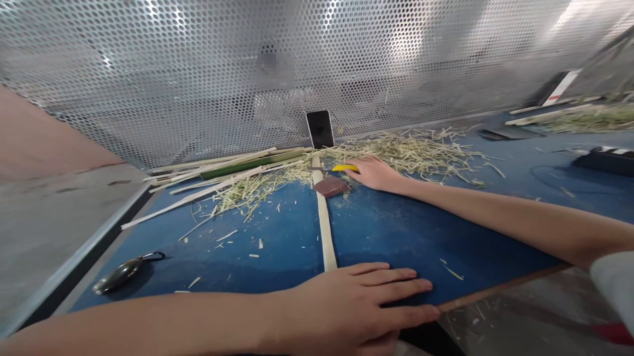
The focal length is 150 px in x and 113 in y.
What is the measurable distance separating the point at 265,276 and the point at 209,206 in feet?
0.856

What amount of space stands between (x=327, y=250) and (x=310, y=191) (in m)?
0.182

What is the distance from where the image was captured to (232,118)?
18.71 inches

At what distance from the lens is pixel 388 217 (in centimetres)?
30.5

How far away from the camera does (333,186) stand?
0.362 m

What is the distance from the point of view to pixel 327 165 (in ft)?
1.567

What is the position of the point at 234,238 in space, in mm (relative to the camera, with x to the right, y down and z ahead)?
(-154, 158, 301)

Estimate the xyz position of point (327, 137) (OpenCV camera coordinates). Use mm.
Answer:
(50, -194, 558)

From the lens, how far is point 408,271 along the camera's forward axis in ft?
0.711

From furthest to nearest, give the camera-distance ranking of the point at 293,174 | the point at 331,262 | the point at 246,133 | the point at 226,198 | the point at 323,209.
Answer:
the point at 246,133 → the point at 293,174 → the point at 226,198 → the point at 323,209 → the point at 331,262

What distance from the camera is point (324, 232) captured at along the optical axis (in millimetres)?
283

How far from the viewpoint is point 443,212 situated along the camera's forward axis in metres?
0.302

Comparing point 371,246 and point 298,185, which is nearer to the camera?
point 371,246

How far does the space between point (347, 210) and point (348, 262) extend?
12.1cm

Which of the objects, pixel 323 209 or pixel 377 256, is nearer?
pixel 377 256

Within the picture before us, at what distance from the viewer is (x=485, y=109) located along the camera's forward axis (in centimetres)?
73.9

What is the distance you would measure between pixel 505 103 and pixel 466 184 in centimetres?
87.0

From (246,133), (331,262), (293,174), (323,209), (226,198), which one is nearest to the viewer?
(331,262)

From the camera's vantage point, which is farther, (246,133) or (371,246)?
(246,133)

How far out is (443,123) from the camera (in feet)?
2.243

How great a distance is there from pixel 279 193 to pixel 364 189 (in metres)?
0.216

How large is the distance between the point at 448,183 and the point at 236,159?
0.640 metres

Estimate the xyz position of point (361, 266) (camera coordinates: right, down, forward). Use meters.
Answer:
(0.069, 0.170, 0.221)
